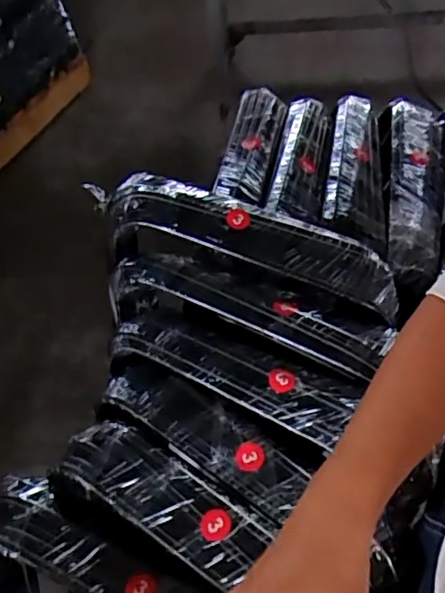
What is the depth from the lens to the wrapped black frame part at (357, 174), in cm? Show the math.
Edge pixels: (354, 95), (354, 239)
Actual size parallel to the image plane ≈ 18.6 cm
Size in pixels = 239 − 95 = 144 px
Focal length ≈ 560 px
Distance = focal length × actual size ÷ size in pixels = 560 × 18.6 ÷ 144 = 72.3 cm
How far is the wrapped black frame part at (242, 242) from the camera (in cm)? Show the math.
Edge pixels: (97, 206), (393, 277)
Actual size parallel to the image plane ≈ 33.2 cm
Size in pixels = √((393 − 97)² + (277 − 206)²) = 304 px
Distance = focal length × actual size ÷ size in pixels = 560 × 33.2 ÷ 304 = 61.2 cm
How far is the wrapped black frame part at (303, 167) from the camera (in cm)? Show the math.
Edge pixels: (319, 101), (289, 216)
Actual size parallel to the image plane ≈ 15.6 cm
Size in pixels = √((319 − 289)² + (216 − 101)²) = 119 px
Distance = focal length × actual size ÷ size in pixels = 560 × 15.6 ÷ 119 = 73.4 cm
